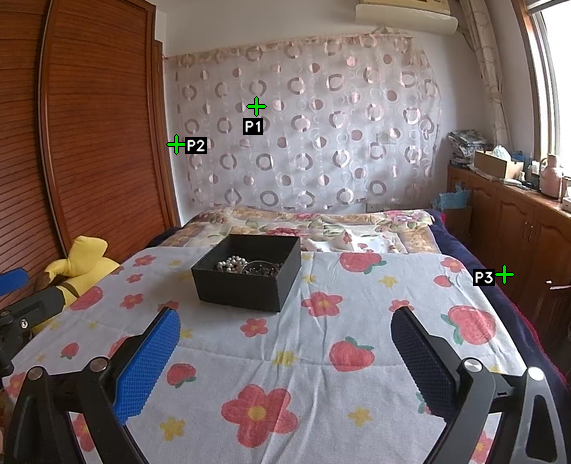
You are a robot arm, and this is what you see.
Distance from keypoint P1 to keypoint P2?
0.82 m
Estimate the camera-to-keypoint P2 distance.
2.17 m
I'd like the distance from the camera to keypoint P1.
1.97 m
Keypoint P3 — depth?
1.13 m
